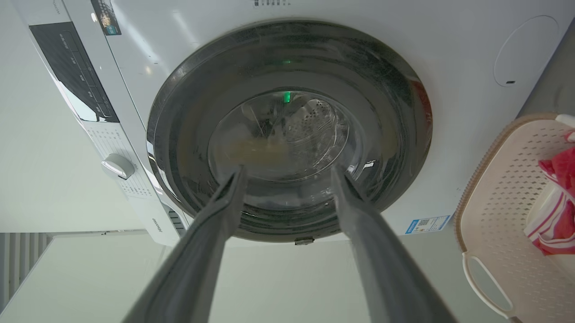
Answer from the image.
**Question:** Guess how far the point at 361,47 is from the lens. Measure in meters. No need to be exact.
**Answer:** 0.28 meters

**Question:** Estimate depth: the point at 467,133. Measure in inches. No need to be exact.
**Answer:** 17 inches

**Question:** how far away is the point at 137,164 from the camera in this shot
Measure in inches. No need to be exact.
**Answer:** 17 inches

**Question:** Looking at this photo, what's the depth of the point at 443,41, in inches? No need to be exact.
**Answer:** 13 inches

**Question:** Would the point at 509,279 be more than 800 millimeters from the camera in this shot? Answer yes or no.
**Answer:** no

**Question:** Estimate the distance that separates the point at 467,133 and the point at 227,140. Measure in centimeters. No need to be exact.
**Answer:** 47 centimeters

